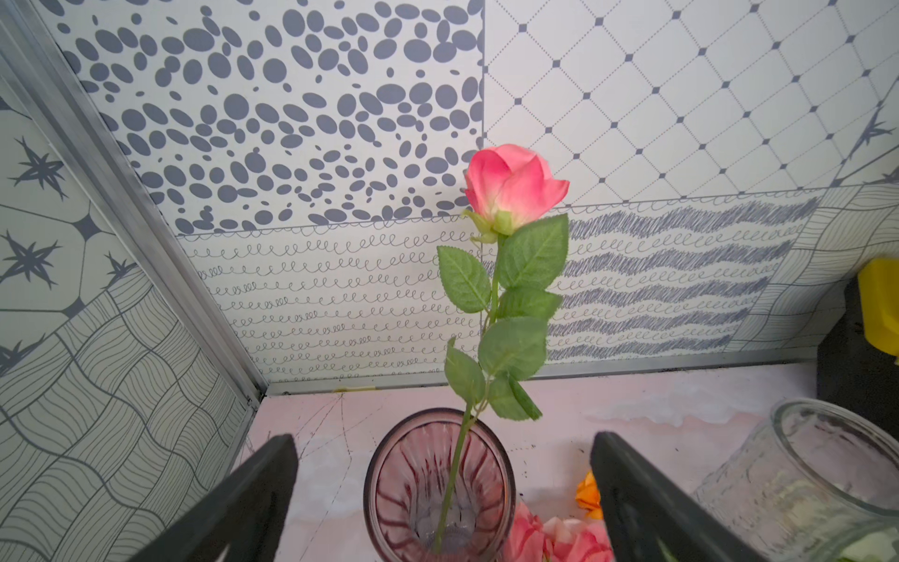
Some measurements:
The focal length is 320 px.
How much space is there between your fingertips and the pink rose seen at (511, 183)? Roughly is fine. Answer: Estimated at 15 centimeters.
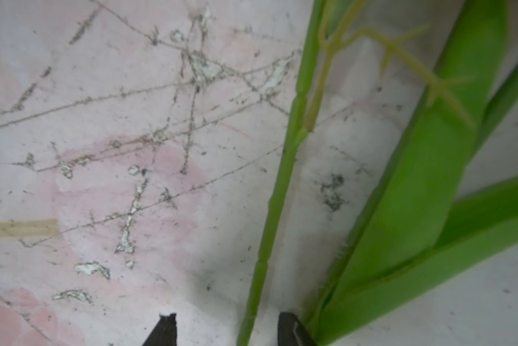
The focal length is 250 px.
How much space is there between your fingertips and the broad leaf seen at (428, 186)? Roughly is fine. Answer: Estimated at 8 centimeters.
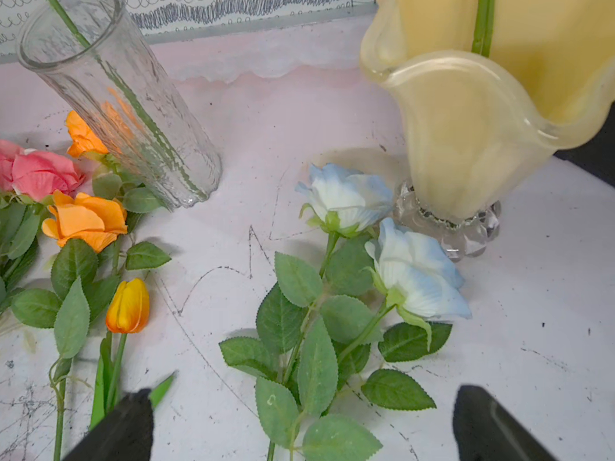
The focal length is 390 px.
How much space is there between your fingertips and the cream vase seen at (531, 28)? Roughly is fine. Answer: Estimated at 23 centimeters.
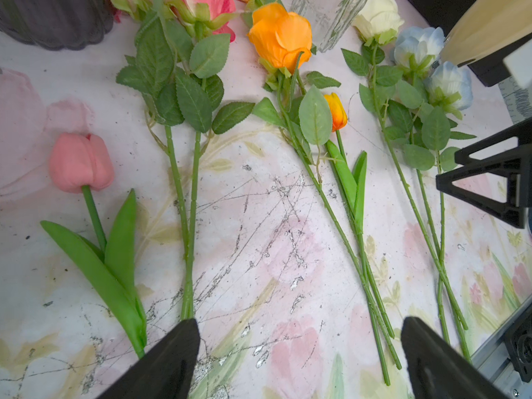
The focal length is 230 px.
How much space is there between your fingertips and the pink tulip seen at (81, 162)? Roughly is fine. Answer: Estimated at 19 centimeters.
